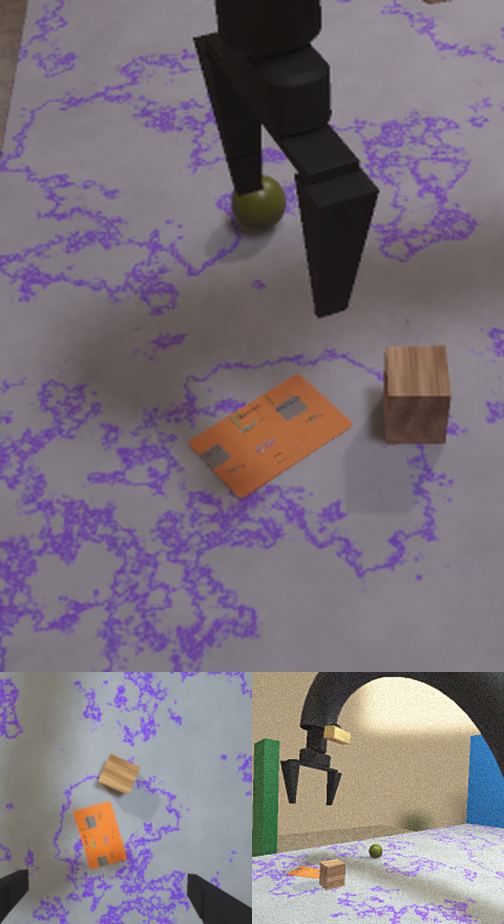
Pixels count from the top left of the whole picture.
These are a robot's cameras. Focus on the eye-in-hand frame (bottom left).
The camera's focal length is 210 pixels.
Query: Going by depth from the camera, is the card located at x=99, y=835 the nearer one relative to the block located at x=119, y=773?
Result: No
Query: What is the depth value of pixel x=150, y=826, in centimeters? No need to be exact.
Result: Approx. 29cm
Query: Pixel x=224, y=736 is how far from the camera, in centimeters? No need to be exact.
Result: Approx. 29cm
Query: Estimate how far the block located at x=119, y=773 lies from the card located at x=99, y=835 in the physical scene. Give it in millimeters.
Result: Approx. 97mm
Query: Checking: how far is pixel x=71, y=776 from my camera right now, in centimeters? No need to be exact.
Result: Approx. 28cm
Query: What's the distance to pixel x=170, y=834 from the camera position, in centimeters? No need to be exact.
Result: Approx. 29cm
